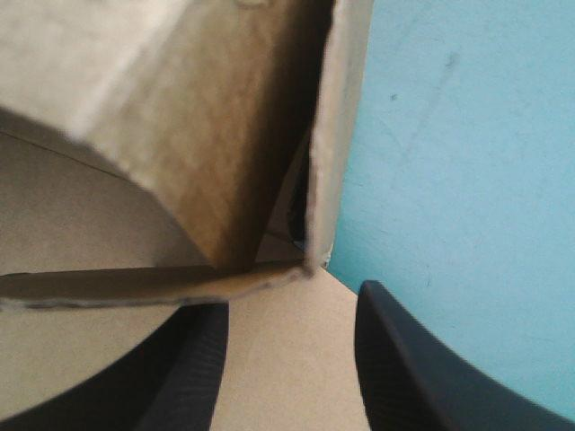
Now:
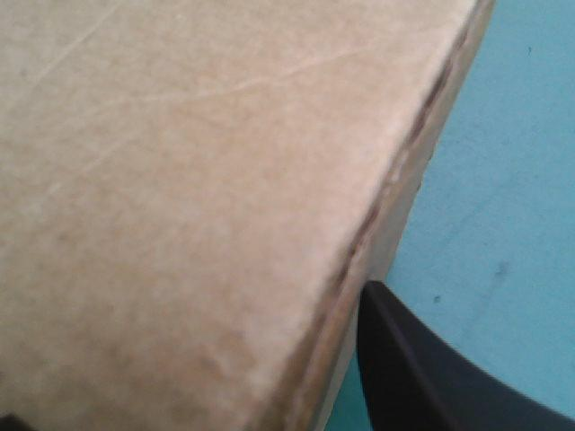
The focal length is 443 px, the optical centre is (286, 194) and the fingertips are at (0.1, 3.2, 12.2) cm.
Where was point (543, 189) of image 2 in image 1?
out of view
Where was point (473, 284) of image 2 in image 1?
[426, 78]
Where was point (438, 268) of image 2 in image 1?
[393, 69]
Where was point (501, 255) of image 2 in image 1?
[450, 47]
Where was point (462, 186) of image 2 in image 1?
out of view
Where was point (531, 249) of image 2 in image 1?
[477, 37]
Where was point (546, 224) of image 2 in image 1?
[491, 11]
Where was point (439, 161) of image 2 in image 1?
out of view
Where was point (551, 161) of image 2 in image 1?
out of view
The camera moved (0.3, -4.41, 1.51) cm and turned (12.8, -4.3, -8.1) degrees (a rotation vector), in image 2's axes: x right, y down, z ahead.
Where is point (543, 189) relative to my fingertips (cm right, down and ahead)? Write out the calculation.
In image 1: out of view, so can't triangulate
Depth ≈ 25.2 cm
Right of the camera ≈ 14.4 cm
Down from the camera ≈ -0.3 cm
From the fingertips = (right, down, depth) - fingertips = (14.4, -0.3, 25.2) - (0.1, 3.2, 12.2) = (14.3, -3.5, 13.0) cm
If I closed now, would that point be between the fingertips? no
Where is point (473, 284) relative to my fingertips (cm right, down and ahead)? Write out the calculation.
In image 1: (426, 78)
Lens distortion: small
Corrected for the turn = (426, 78) rotated by (-12.8, 4.3, 8.1) degrees = (467, 200)
Disparity in y = 200 - 284 = -84 px
Pixels from centre = 200 - 194 = 6 px
Depth = (focal length · move down - pixels from centre · move ahead) / disparity = (443 · (-4.41) - 6 · 1.51) / (-84) = (-1953.63 - 9.06) / (-84) = -1962.69 / (-84) = 23.4 cm
Right of the camera = (x - centre x) · depth / focal length = (473 - 286) · 23.4 / 443 = 9.9 cm
Down from the camera = (y - centre y) · depth / focal length = (284 - 194) · 23.4 / 443 = 4.8 cm
From the fingertips = (right, down, depth) - fingertips = (9.9, 4.8, 23.4) - (0.1, 3.2, 12.2) = (9.8, 1.6, 11.2) cm
If I closed now, would that point be between the fingertips? no
